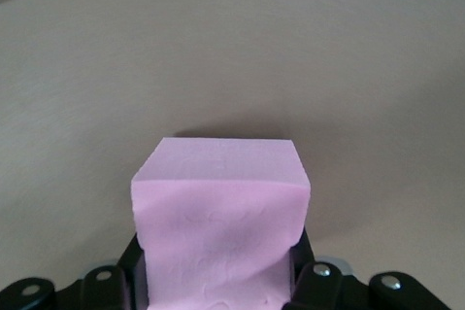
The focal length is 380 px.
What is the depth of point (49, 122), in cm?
18.8
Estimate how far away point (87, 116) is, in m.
0.19
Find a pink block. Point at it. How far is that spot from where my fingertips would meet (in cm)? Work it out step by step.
Where the fingertips would meet: pixel (222, 236), depth ≈ 16.4 cm
Pink block: pixel (219, 204), depth ≈ 12.3 cm
Ahead = object depth - fingertip depth = 12.3 - 16.4 = -4.1 cm
Right of the fingertips ≈ 0.2 cm
Down from the fingertips ≈ -2.5 cm
Total distance = √(ahead² + right² + down²) = √((-4.1)² + 0.2² + (-2.5)²) = 4.8 cm
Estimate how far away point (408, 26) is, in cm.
17.8
